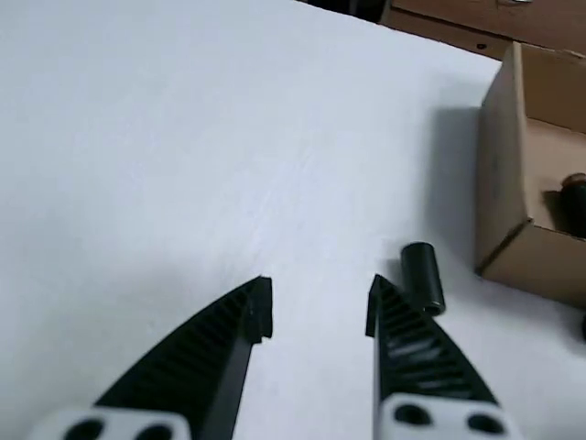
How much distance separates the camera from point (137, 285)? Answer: approximately 20.3 centimeters
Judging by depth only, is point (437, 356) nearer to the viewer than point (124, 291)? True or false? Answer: true
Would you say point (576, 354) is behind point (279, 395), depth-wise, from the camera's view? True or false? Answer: true
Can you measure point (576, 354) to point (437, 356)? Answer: approximately 16.2 centimeters
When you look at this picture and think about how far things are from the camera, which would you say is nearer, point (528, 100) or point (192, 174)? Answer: point (192, 174)
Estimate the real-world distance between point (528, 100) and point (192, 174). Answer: approximately 24.9 centimeters
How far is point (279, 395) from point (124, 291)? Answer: approximately 8.9 centimeters
